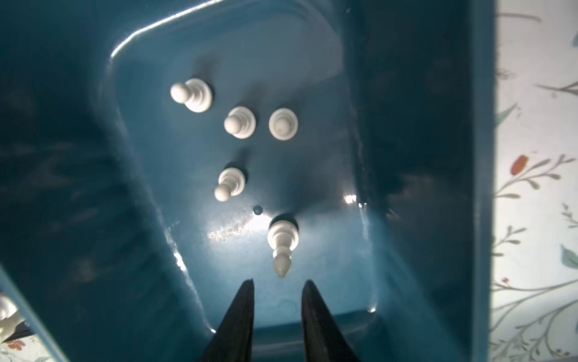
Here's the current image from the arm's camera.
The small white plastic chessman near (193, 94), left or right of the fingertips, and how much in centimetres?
left 4.0 cm

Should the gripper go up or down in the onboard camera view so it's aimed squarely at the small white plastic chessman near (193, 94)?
up

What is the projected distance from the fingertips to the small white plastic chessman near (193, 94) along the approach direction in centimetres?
roughly 4.5 cm

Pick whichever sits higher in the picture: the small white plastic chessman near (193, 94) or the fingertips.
the small white plastic chessman near (193, 94)

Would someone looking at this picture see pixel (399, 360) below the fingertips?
yes

